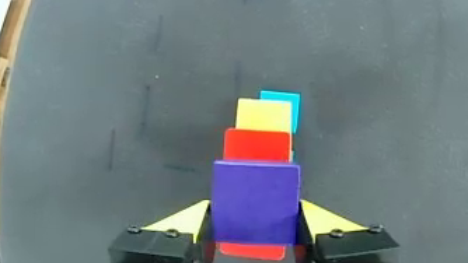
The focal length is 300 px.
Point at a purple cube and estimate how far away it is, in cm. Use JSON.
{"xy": [254, 195], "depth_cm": 9.7}
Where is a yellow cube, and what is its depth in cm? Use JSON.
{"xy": [257, 115], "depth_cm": 16.6}
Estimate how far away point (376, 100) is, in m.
0.25
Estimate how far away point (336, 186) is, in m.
0.24
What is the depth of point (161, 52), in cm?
27.5
